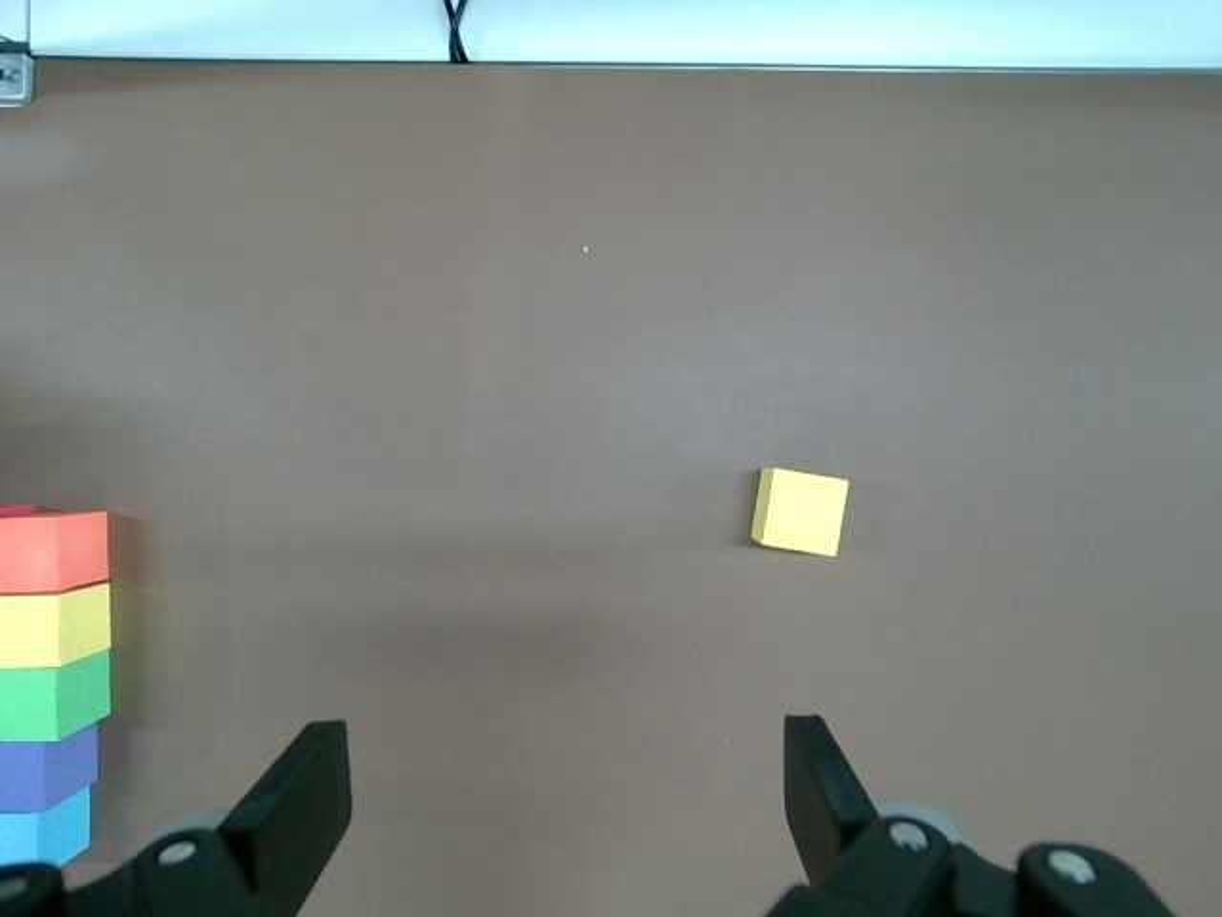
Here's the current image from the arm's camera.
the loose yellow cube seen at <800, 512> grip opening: 0.070 meters
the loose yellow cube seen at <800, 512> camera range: 0.586 meters
